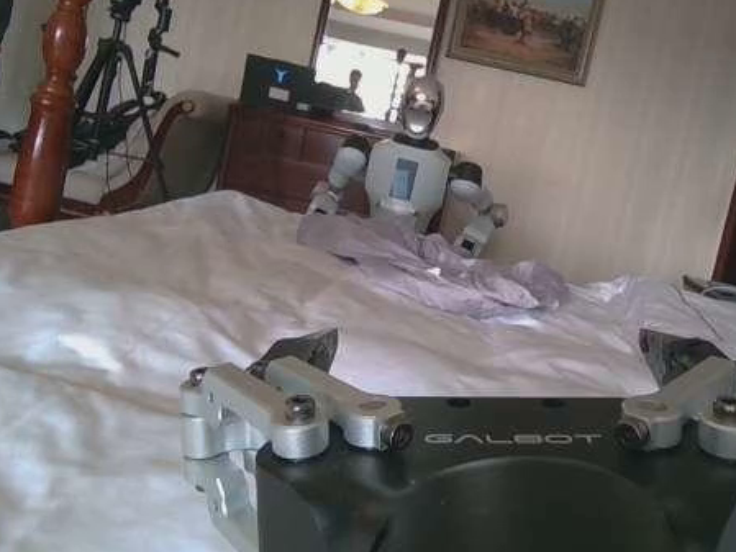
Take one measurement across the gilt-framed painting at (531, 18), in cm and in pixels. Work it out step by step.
Actual span: about 79.4 cm
Edge pixels: (458, 3), (595, 32)
Span in pixels = sqrt((595 - 458)^2 + (32 - 3)^2) = 140 px
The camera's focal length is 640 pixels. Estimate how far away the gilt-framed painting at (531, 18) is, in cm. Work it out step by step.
Distance = focal length * actual span / span in pixels = 640 * 79.4 / 140 = 363.0 cm
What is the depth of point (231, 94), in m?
3.721
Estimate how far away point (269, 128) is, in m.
3.222
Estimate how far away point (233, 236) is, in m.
1.315
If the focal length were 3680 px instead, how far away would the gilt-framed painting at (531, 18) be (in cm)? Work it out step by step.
Distance = focal length * actual span / span in pixels = 3680 * 79.4 / 140 = 2087.1 cm
